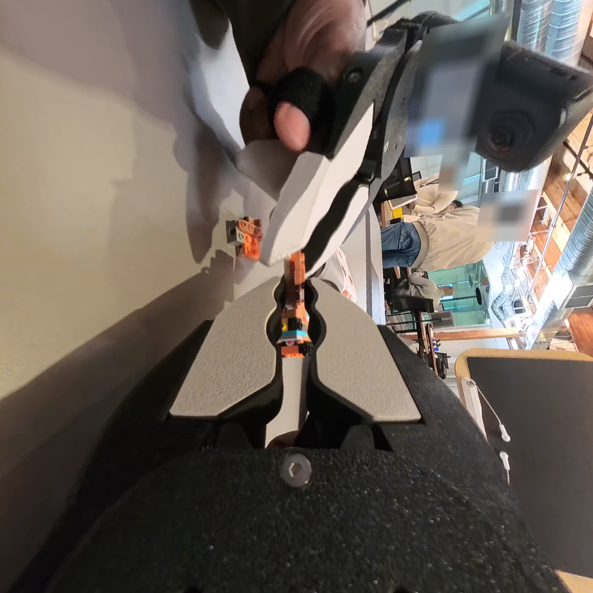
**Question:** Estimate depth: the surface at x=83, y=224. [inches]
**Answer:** 4.1

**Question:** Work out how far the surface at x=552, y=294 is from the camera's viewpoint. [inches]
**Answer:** 148.6

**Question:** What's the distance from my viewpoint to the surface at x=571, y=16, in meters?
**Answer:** 2.845

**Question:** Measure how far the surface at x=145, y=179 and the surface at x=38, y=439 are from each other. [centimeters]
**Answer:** 12.1

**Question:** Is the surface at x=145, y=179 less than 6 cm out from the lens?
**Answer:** no

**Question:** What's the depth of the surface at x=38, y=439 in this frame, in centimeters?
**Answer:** 8.4

